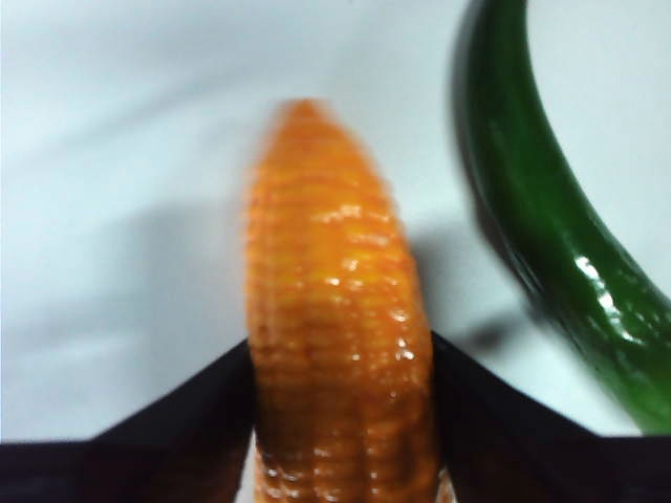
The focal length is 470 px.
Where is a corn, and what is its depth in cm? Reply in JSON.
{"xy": [336, 314], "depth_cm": 9.7}
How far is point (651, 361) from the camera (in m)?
0.130
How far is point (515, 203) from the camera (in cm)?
13.3
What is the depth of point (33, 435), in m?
0.142
